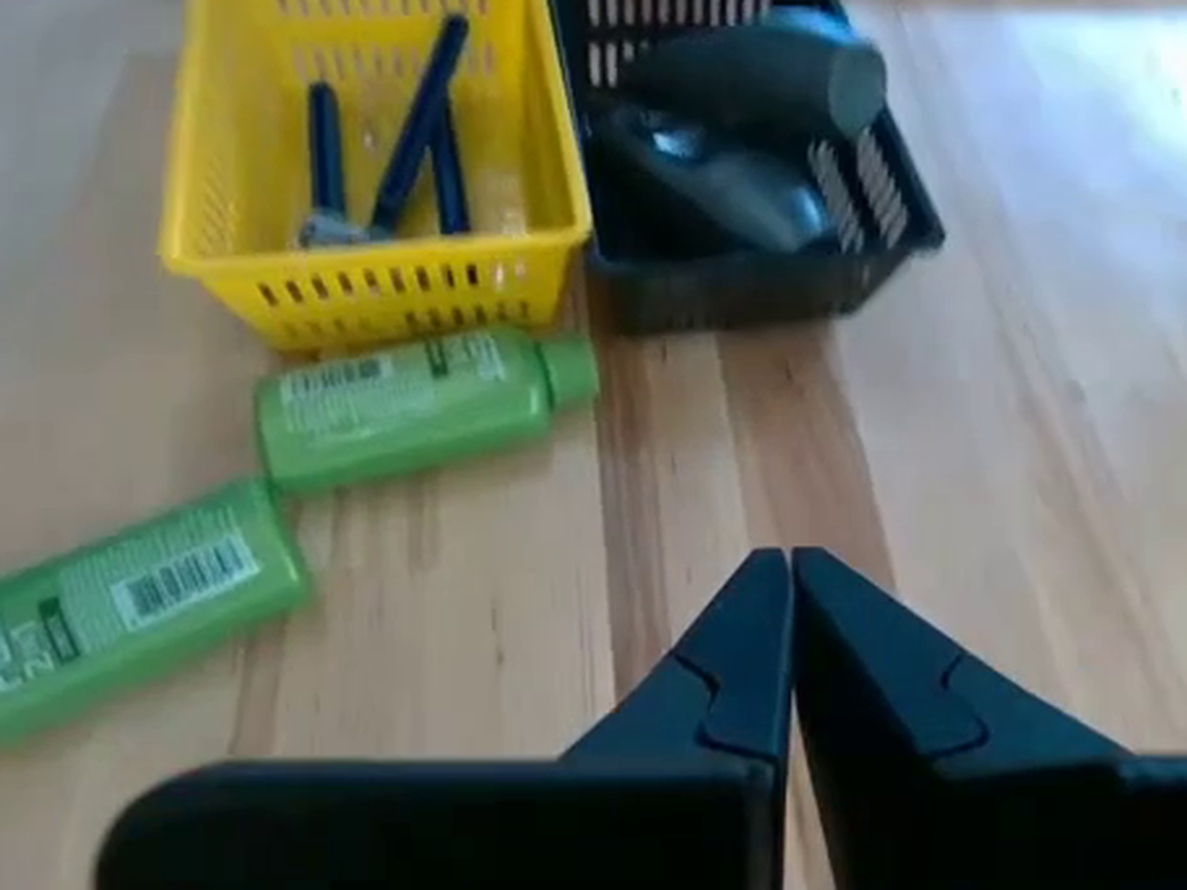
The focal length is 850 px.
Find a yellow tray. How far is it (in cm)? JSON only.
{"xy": [329, 24], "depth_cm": 31.2}
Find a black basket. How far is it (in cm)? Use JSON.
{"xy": [626, 6], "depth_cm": 32.8}
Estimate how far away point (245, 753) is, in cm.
21.1
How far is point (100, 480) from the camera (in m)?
0.243
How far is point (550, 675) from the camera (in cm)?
23.1
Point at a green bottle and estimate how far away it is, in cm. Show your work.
Location: (92, 623)
Endpoints: (45, 564), (104, 697)
Size in the image = √((104 − 45)² + (697 − 564)²) = 145 px
True size ≈ 3.6 cm
Depth = focal length × true size ÷ size in the image = 850 × 3.6 ÷ 145 = 21.1 cm
